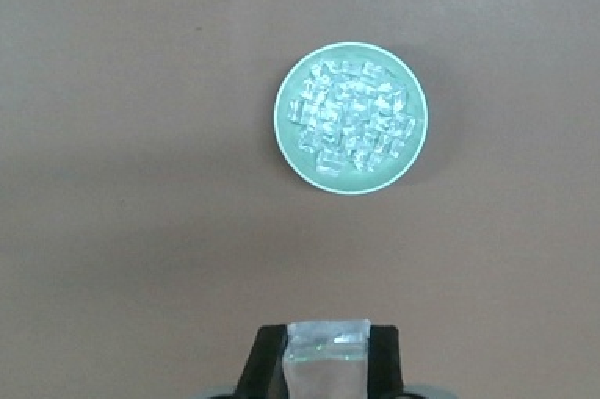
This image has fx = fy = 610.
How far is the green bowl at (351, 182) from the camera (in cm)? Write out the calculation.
Physical size ~ 13.5 cm
Edge pixels: (274, 118), (426, 118)
Size in the image = 426 - 274 = 152 px
Depth = focal length * physical size / size in the image = 610 * 13.5 / 152 = 54.2 cm
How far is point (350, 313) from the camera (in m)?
0.610
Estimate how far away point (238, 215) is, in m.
0.594
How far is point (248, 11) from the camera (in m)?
0.566
